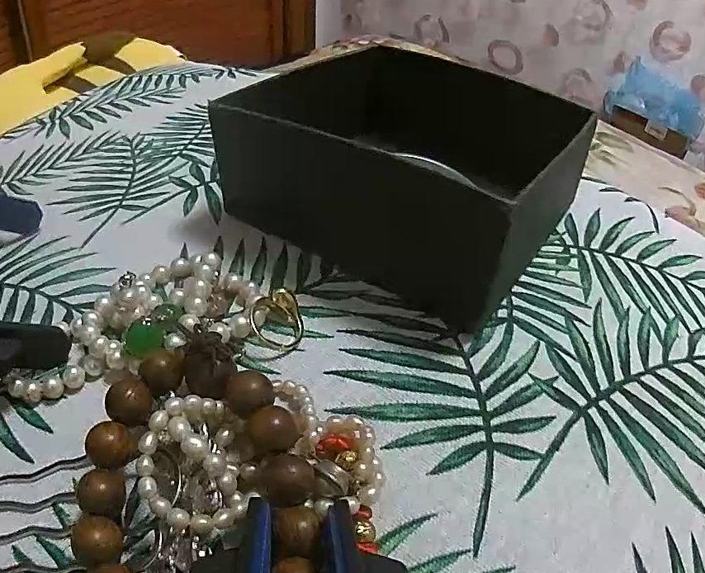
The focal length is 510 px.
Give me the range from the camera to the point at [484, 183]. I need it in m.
~0.262 meters
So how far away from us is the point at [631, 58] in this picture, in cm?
~159.3 centimeters
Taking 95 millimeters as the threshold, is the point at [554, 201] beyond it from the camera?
yes
